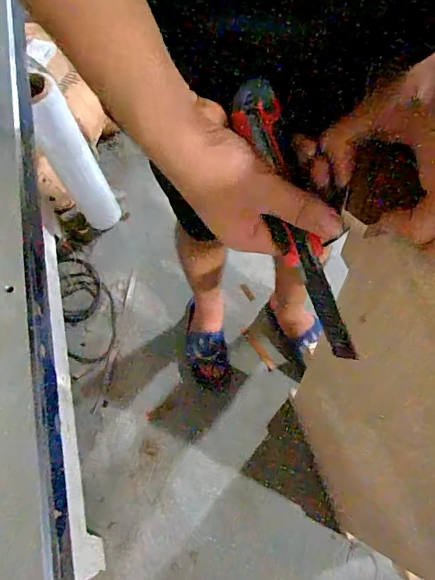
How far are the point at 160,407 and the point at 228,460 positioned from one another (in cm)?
22.0

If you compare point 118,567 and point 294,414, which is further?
point 294,414

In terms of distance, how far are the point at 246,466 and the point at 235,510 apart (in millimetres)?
106

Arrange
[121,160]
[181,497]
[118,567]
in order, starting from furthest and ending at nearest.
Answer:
1. [121,160]
2. [181,497]
3. [118,567]

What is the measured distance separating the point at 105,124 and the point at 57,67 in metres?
0.20

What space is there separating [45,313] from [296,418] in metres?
0.85

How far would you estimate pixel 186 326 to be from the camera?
123.4 cm

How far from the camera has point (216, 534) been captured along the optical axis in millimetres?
1077

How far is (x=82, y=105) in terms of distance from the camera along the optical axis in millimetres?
1342

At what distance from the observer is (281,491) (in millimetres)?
1078

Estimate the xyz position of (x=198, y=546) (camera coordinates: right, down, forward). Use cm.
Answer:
(-4.5, 60.3, 105.8)

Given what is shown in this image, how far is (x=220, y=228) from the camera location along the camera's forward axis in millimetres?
335

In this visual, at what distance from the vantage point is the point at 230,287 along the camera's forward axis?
126.2 centimetres

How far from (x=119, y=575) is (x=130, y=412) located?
356 mm

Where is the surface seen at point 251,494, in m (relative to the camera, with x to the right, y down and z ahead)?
(0.085, 0.511, 1.124)

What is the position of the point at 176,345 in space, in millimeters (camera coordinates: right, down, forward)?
(-111, 151, 1225)

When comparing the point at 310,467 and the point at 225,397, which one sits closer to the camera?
the point at 310,467

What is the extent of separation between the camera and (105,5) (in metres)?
0.29

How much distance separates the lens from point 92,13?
290 mm

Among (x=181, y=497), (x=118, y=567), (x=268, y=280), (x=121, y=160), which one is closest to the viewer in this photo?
(x=118, y=567)

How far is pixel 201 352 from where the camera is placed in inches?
47.97

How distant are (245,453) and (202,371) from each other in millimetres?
234
